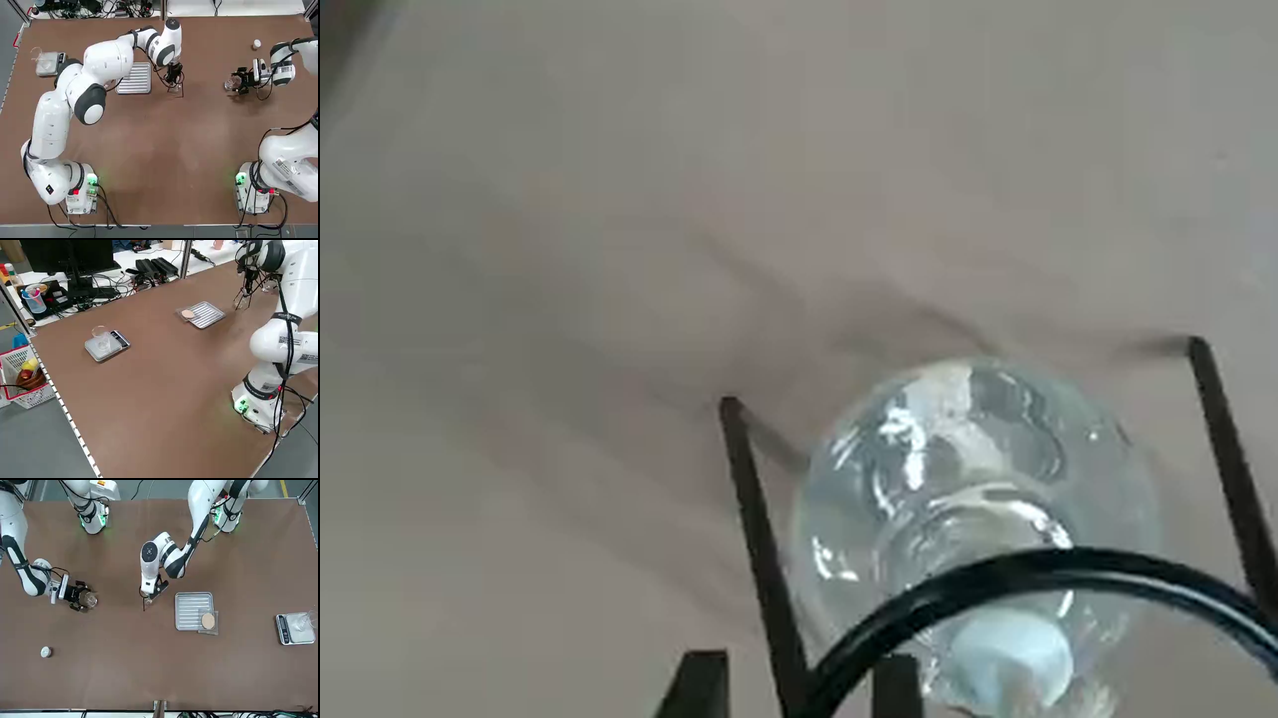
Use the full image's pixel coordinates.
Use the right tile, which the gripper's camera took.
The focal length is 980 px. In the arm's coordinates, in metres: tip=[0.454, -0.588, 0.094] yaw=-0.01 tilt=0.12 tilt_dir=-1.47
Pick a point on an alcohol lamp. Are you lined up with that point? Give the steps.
Alcohol lamp: at (978, 486)
Where the gripper would land: (802, 706)
Error right in the image: about 0.036 m
Error up in the image: about 0.010 m
Image right, in the arm's axes = (cos(yaw), sin(yaw)) = (cos(-0.01), sin(-0.01)) = (1.000, -0.010)
Image up, in the arm's axes = (-sin(yaw), cos(yaw)) = (0.010, 1.000)
Move = error right * image right + error up * image up = 0.036 * (1.000, -0.010) + 0.010 * (0.010, 1.000) = (0.036, 0.010) m
Target = tip + move = (0.454, -0.588) + (0.036, 0.010) = (0.490, -0.578) m
Distance to move = sqrt(0.036^2 + 0.010^2) = 0.037 m
Lined up (within 0.02 m)? 0.037 >= 0.02, so no
